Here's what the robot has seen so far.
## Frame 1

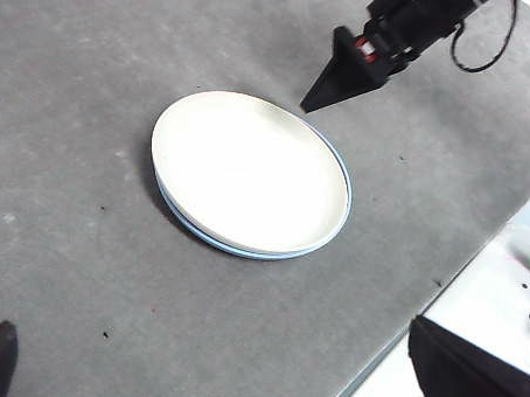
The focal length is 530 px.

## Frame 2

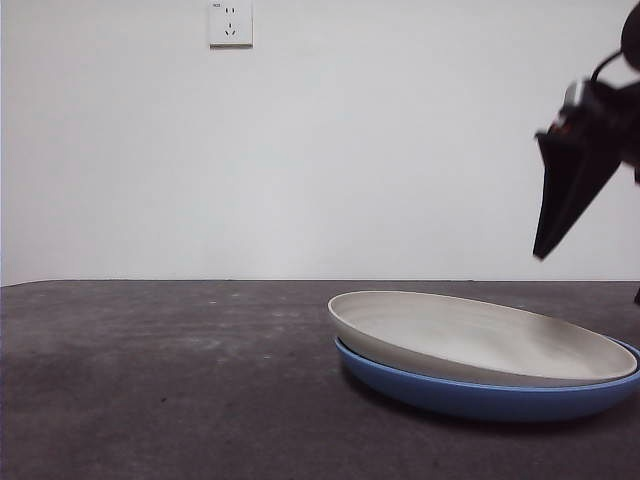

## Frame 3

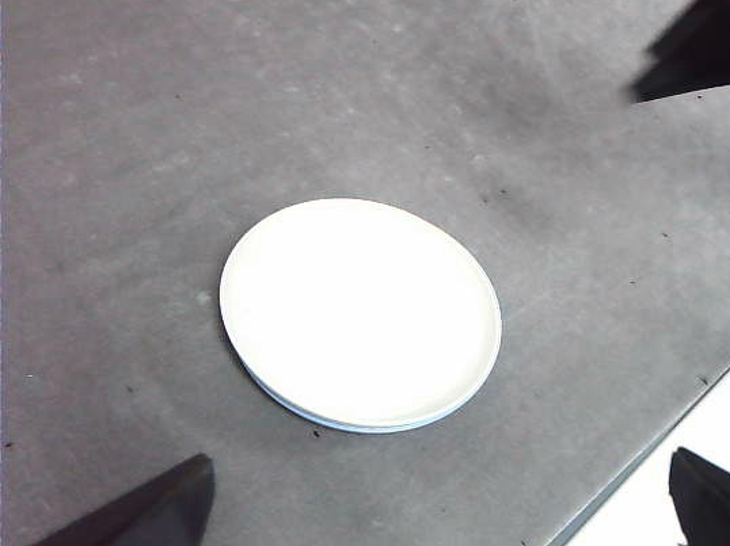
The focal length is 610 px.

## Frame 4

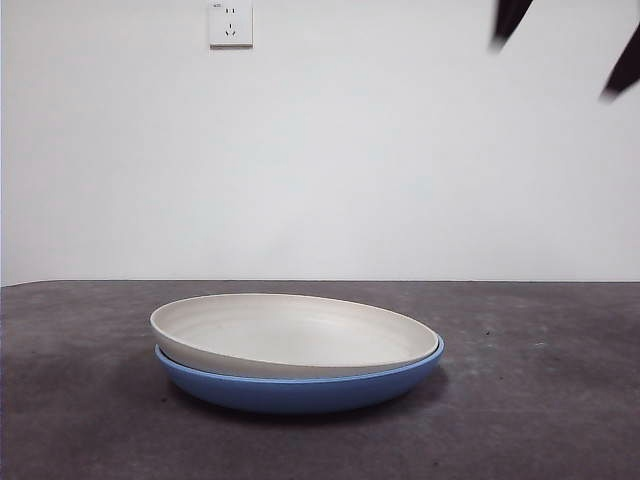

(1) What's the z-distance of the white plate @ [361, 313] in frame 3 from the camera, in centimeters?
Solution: 47.1
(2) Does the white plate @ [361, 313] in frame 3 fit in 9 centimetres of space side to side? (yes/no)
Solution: No.
